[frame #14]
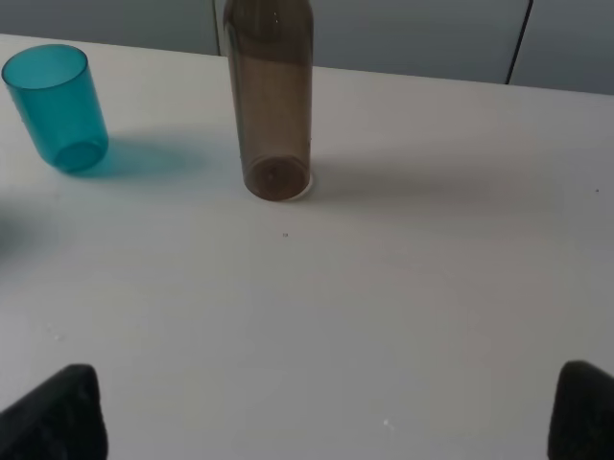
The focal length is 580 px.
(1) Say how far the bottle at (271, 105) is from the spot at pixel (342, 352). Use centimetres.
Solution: about 18.8 centimetres
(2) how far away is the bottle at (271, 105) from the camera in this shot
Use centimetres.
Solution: about 43.6 centimetres
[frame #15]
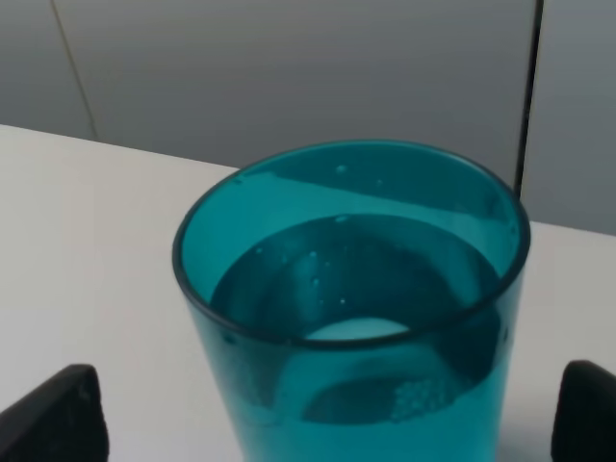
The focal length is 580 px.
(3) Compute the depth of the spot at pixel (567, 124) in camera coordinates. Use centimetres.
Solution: about 36.9 centimetres
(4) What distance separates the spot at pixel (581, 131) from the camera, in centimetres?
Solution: about 37.0 centimetres
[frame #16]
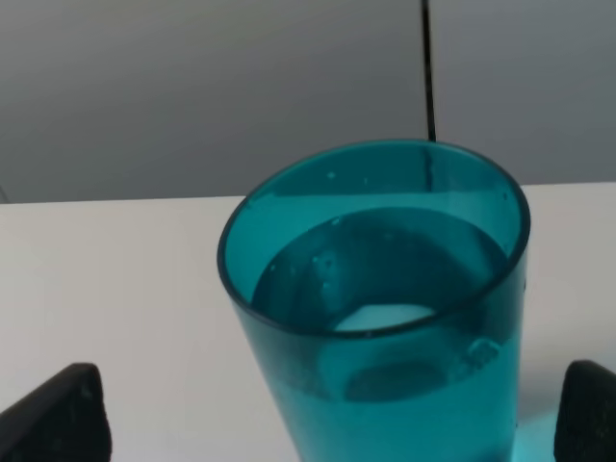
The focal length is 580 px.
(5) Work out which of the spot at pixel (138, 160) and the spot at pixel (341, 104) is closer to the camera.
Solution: the spot at pixel (341, 104)
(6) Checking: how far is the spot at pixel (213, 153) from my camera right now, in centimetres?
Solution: about 48.0 centimetres
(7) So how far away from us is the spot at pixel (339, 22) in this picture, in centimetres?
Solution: about 38.7 centimetres
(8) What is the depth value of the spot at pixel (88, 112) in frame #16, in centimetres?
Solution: about 47.0 centimetres
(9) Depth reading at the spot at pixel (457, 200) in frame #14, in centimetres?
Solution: about 51.4 centimetres
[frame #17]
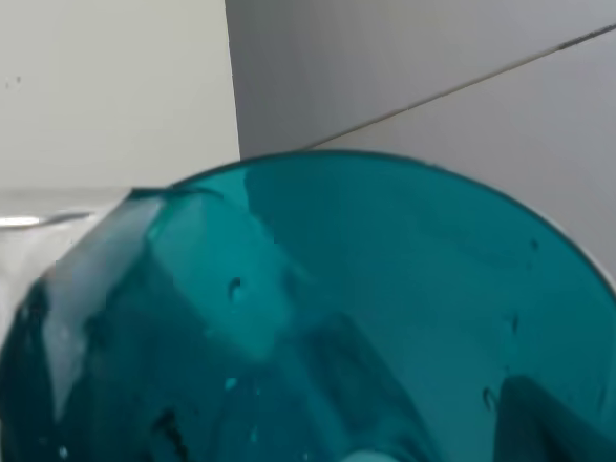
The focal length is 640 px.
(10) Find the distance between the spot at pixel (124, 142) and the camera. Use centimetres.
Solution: about 31.9 centimetres
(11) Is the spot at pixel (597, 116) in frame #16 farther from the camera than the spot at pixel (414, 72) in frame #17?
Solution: no
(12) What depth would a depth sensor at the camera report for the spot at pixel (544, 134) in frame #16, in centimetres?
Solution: about 41.1 centimetres
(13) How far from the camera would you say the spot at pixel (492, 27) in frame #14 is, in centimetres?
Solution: about 70.0 centimetres
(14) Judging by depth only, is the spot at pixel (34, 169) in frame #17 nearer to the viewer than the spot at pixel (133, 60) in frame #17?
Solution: yes
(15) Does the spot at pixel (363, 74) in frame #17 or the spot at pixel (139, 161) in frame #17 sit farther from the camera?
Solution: the spot at pixel (363, 74) in frame #17
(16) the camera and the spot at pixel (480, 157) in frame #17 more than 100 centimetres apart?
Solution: no
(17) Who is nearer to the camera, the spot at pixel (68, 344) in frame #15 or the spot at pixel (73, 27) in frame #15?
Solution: the spot at pixel (68, 344) in frame #15
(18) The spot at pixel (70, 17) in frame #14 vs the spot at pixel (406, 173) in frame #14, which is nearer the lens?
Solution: the spot at pixel (406, 173) in frame #14
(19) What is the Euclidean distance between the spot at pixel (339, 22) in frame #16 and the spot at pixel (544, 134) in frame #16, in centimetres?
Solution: about 16.1 centimetres
